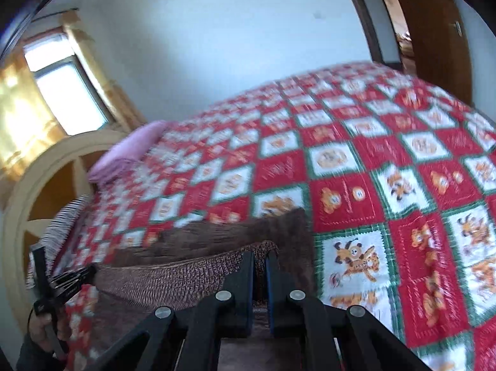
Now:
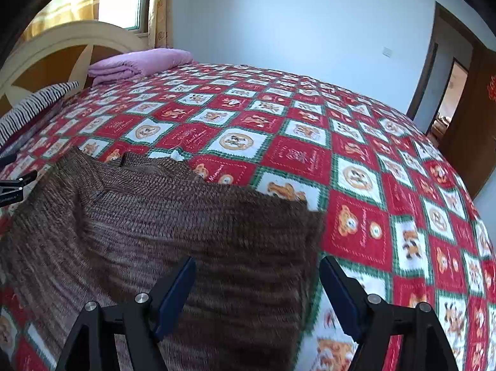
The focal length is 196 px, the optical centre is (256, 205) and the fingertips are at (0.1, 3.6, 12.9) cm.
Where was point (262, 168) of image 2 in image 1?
[254, 195]
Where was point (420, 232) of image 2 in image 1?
[405, 169]
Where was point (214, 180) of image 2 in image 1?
[225, 221]
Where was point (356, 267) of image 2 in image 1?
[349, 232]
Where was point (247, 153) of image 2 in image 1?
[241, 189]
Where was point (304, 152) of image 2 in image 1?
[281, 163]
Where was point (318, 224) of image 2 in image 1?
[300, 217]
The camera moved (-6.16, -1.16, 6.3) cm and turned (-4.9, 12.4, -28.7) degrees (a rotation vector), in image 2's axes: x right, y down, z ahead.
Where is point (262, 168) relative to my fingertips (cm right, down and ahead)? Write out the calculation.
In image 1: (254, 195)
Lens distortion: small
Without the rotation = (254, 195) rotated by (4.9, -12.4, 28.7) degrees = (222, 168)
Parallax in x = 222 − 262 = -40 px
Pixels from centre = 222 − 256 = -34 px
Depth = (focal length × move right − pixels from centre × move ahead) / parallax = (196 × (-6.16) − (-34) × 6.3) / (-40) = (-1207.36 − (-214.2)) / (-40) = -993.16 / (-40) = 24.8 cm
Right of the camera = (x − centre x) × depth / focal length = (262 − 256) × 24.8 / 196 = 0.8 cm
Down from the camera = (y − centre y) × depth / focal length = (168 − 205) × 24.8 / 196 = -4.7 cm
From the fingertips = (right, down, depth) − fingertips = (0.8, -4.7, 24.8) − (0.1, 3.6, 12.9) = (0.7, -8.3, 11.9) cm
Between the fingers? no
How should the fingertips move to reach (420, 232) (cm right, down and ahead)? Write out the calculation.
In image 1: (405, 169)
Lens distortion: too large to triangulate
Estimated depth ≈ 20.9 cm
Right of the camera ≈ 23.9 cm
Down from the camera ≈ 3.9 cm
From the fingertips = (right, down, depth) − fingertips = (23.9, 3.9, 20.9) − (0.1, 3.6, 12.9) = (23.8, 0.3, 8.0) cm
Between the fingers? no
